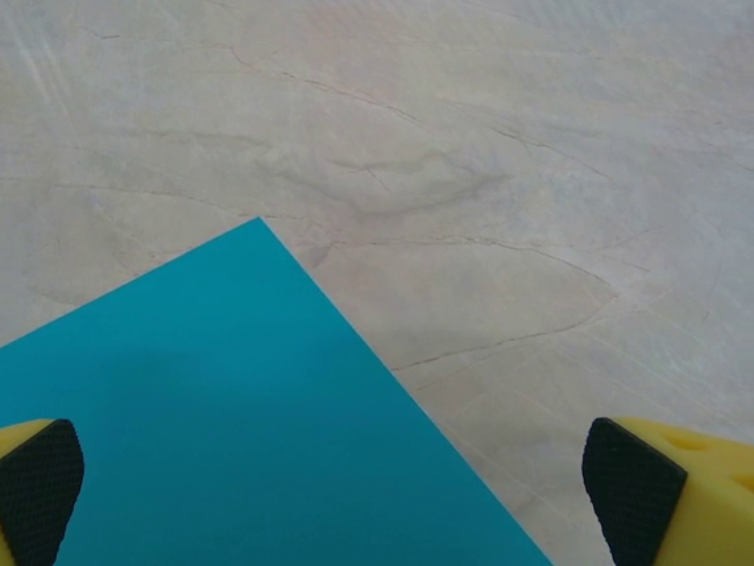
For alignment with the sheet at <228, 421>, is a left correction of the hand required?
yep
What's the approach distance from the fingertips to the sheet at <228, 421>?
1.7 inches
